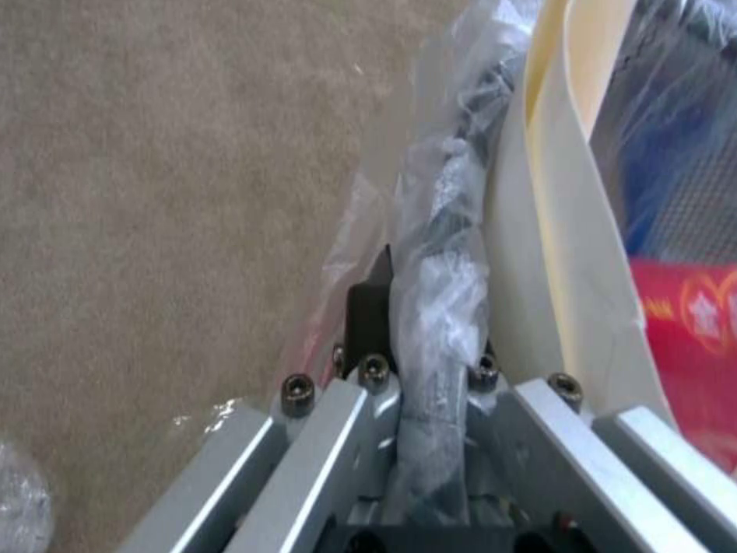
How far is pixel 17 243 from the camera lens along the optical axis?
0.397 meters

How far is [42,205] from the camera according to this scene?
41.9 centimetres

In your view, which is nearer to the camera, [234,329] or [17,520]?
[17,520]

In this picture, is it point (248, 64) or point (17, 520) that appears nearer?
point (17, 520)

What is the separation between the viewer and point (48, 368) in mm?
374

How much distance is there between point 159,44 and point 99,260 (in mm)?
279

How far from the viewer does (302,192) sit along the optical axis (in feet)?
1.891

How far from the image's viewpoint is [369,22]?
81.5 cm

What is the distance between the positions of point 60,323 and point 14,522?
148 mm

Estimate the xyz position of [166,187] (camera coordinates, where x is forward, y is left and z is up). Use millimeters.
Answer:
(487, 258, 85)

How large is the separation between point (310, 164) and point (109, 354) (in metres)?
0.335

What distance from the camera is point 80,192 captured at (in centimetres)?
44.1

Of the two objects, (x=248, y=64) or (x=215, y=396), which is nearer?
(x=215, y=396)

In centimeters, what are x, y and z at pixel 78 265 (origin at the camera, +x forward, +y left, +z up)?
(41.5, 31.8, 0.9)

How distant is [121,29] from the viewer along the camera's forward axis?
1.788 ft

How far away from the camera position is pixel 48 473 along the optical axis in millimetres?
349

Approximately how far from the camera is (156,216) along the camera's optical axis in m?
0.468

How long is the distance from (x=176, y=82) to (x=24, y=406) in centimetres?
36.0

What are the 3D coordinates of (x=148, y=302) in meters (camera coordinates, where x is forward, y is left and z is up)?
(0.433, 0.251, -0.022)

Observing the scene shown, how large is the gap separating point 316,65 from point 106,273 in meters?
0.438

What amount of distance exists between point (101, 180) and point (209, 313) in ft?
0.580

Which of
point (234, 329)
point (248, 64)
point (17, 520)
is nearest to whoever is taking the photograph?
point (17, 520)

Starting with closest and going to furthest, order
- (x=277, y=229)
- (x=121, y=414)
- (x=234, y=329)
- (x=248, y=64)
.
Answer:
1. (x=121, y=414)
2. (x=234, y=329)
3. (x=277, y=229)
4. (x=248, y=64)
